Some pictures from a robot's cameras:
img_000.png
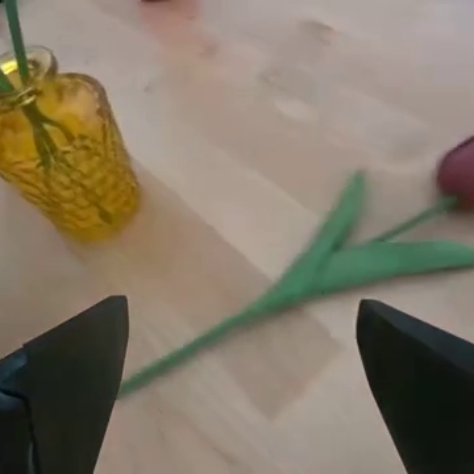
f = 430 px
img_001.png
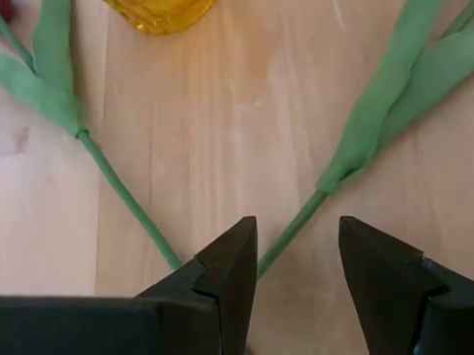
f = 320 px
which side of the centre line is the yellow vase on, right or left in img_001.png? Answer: Left.
